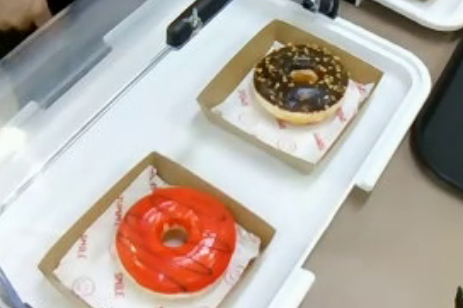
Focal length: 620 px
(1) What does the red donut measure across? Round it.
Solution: About 9 cm.
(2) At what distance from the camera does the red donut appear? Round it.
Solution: Roughly 50 cm.
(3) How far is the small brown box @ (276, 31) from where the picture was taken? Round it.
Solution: Estimated at 64 cm.
